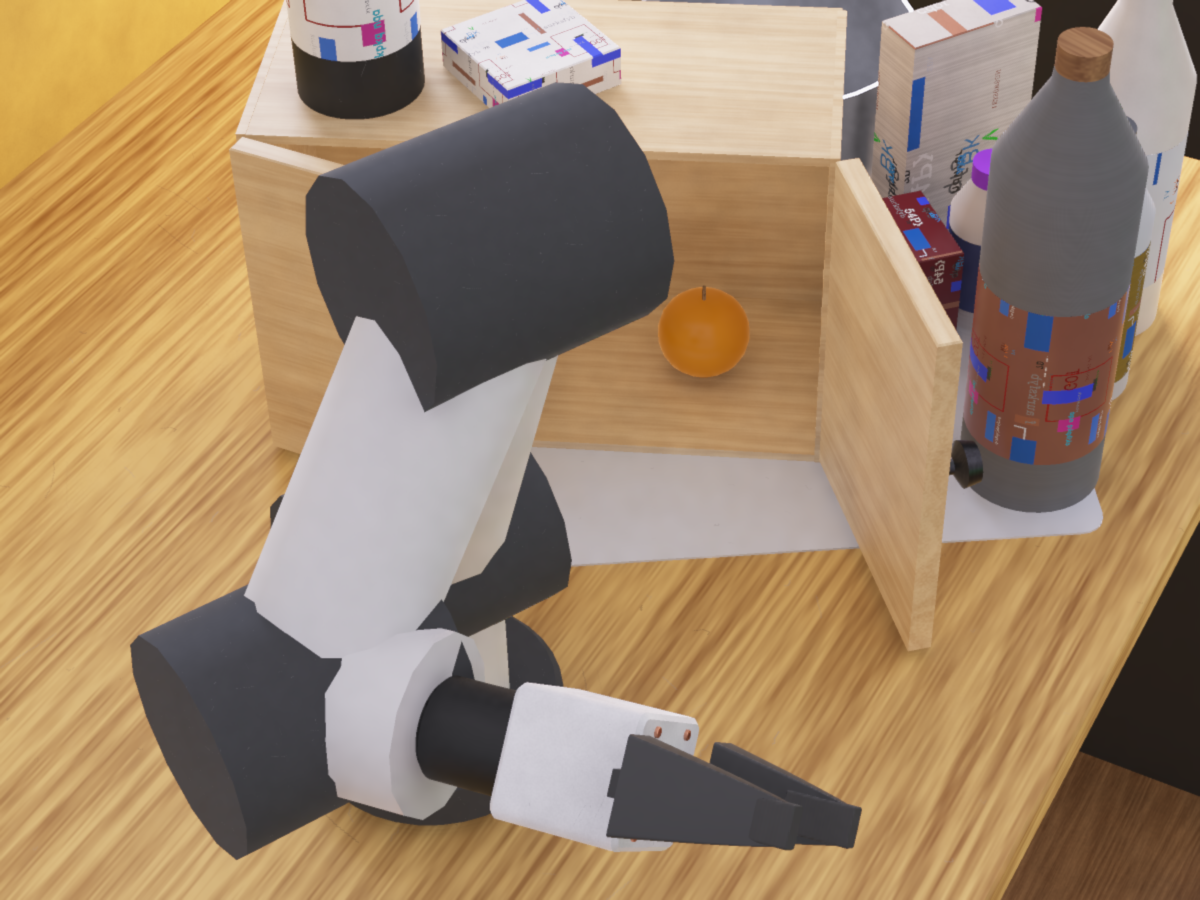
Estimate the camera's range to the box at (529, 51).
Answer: 4.6 feet
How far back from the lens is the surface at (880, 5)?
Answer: 5.7 feet
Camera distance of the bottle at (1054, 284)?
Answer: 4.5 feet
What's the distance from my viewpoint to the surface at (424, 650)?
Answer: 3.4 feet
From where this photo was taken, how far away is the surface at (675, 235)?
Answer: 5.3 feet
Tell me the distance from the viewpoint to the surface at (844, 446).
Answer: 4.8 feet
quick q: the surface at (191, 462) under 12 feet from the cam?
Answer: yep
